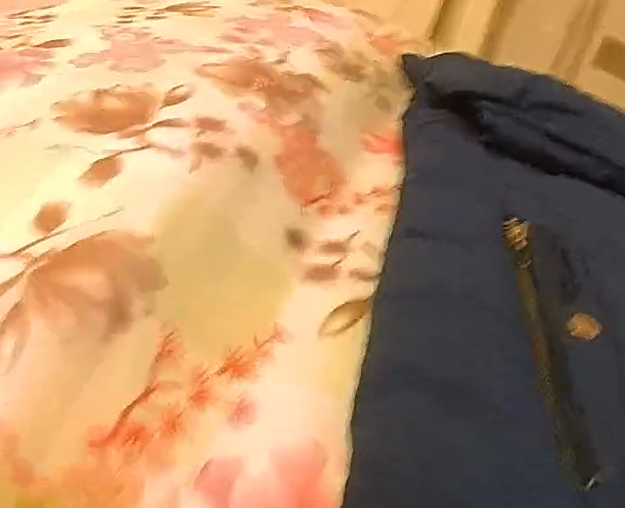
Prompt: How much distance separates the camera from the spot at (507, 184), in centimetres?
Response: About 32.2 cm

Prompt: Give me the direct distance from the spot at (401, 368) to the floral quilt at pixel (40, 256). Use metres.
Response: About 0.132 m

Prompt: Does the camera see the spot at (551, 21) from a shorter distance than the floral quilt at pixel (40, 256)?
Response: Nope

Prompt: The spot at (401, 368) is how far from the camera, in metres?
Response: About 0.170 m

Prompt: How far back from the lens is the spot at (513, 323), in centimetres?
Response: About 19.7 cm

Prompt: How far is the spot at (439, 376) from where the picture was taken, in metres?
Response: About 0.169 m

